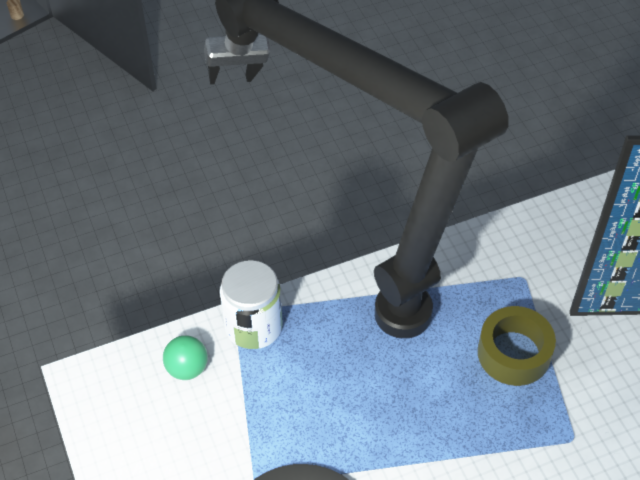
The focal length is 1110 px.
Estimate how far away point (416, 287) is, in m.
1.61
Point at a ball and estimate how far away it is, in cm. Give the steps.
Position in the image: (185, 357)
Edges: (162, 357), (207, 357)
Apparent size = 207 - 162 = 45 px
Real size: about 6.6 cm
Depth = focal length * real size / apparent size = 1110 * 6.6 / 45 = 162.8 cm
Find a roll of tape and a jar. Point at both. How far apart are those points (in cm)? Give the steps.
Roll of tape: pixel (523, 326), depth: about 169.1 cm
Jar: pixel (251, 304), depth: about 159.9 cm
Offset in the image plane: about 41.0 cm
Depth offset = 169.1 - 159.9 = 9.2 cm
Distance = sqrt(offset in the image plane^2 + depth offset^2) = sqrt(41.0^2 + 9.2^2) = 42.0 cm
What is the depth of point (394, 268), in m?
1.60
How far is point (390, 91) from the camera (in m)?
1.36
